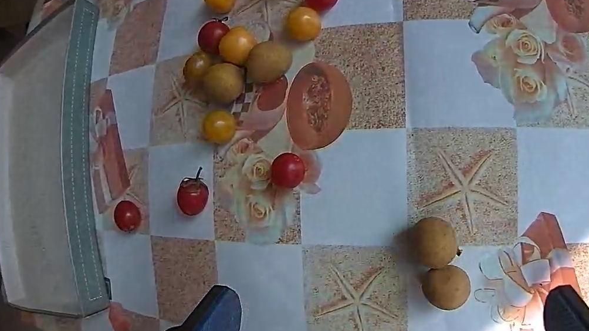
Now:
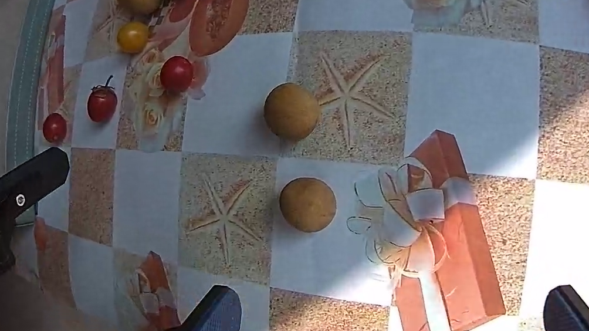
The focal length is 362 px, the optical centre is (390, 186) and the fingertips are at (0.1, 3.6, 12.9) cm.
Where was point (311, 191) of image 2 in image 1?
[454, 279]
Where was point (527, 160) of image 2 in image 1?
out of view
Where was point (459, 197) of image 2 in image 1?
[560, 263]
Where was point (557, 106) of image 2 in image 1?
out of view
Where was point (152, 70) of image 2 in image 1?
[248, 161]
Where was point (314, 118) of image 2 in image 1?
[439, 211]
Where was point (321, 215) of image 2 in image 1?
[464, 297]
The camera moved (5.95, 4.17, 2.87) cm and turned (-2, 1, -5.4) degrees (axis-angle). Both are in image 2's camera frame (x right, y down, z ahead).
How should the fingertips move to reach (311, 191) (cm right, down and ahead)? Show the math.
In image 1: (454, 279)
Lens distortion: small
Corrected for the turn = (454, 279) rotated by (2, -1, 5.4) degrees = (439, 271)
Disparity in x = 439 - 311 = 128 px
Pixels from centre = 439 - 390 = 49 px
Depth = (focal length * move right - pixels from centre * move ahead) / disparity = (362 * 5.95 - 49 * 2.87) / 128 = (2153.9 - 140.63) / 128 = 2013.27 / 128 = 15.7 cm
Right of the camera = (x - centre x) * depth / focal length = (311 - 390) * 15.7 / 362 = -3.4 cm
Down from the camera = (y - centre y) * depth / focal length = (191 - 186) * 15.7 / 362 = 0.2 cm
Offset = (right, down, depth) - fingertips = (-3.4, 0.2, 15.7) - (0.1, 3.6, 12.9) = (-3.5, -3.4, 2.8) cm
Between the fingers? no
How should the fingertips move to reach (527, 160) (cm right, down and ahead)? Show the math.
In image 1: out of view, so can't triangulate
Estimated depth ~ 16.0 cm
Right of the camera ~ 6.4 cm
Down from the camera ~ -1.2 cm
Offset = (right, down, depth) - fingertips = (6.4, -1.2, 16.0) - (0.1, 3.6, 12.9) = (6.3, -4.8, 3.1) cm
Between the fingers? no
